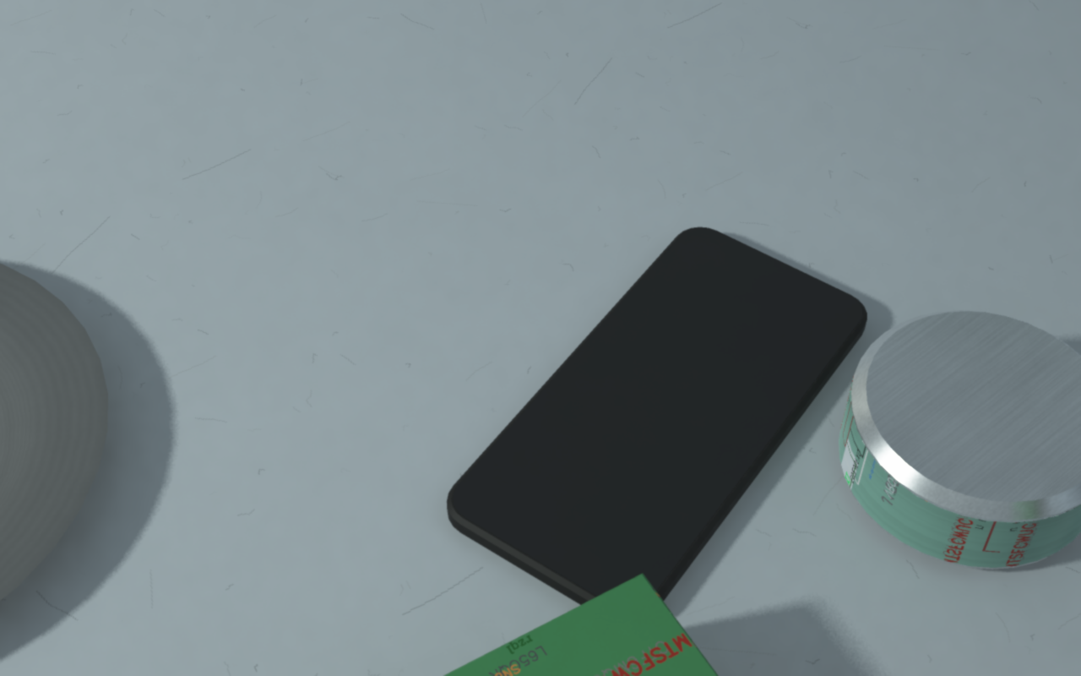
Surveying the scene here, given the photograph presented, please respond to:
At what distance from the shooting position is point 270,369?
558 millimetres

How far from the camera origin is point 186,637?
48.8 cm

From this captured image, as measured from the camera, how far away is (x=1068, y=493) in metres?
0.48

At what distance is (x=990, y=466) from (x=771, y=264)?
0.409 ft

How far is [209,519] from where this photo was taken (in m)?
0.52

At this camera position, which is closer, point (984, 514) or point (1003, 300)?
point (984, 514)

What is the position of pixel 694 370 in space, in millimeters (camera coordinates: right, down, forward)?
(53, 11, 549)

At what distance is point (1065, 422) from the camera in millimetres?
502

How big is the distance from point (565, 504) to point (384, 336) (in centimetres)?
10.0

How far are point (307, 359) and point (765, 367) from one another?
0.16m

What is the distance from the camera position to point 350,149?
2.073ft

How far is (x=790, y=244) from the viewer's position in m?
0.60

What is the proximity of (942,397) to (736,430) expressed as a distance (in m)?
0.07

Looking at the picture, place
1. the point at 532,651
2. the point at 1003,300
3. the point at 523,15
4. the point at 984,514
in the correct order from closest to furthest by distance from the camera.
the point at 532,651 → the point at 984,514 → the point at 1003,300 → the point at 523,15

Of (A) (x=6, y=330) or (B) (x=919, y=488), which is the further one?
(A) (x=6, y=330)

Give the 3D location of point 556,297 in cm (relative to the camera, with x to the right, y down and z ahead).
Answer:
(0.6, -1.5, 58.1)

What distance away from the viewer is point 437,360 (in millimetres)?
561
